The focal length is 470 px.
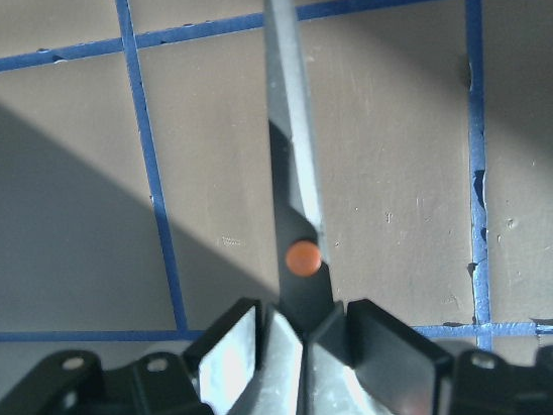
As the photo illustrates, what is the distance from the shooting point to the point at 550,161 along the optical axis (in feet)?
1.02

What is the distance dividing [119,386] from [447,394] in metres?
0.07

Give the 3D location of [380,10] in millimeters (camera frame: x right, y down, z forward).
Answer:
(68, -129, 306)

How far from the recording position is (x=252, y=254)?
1.208ft

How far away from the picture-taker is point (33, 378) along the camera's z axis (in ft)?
0.32

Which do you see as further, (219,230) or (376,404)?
(219,230)

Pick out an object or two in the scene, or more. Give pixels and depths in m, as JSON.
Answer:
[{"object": "scissors", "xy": [294, 178], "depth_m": 0.131}]

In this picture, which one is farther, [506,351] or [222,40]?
[506,351]

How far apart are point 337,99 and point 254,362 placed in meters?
0.23

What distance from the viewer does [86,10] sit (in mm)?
342

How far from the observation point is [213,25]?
32.8 centimetres

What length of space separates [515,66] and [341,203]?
0.14 metres

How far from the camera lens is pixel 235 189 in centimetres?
35.7

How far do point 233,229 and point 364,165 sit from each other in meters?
0.11

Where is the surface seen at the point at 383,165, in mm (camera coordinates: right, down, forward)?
(75, -30, 332)

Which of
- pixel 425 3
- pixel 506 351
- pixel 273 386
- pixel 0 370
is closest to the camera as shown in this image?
pixel 273 386

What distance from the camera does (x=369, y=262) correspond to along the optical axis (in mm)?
352

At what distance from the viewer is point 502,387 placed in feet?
0.30
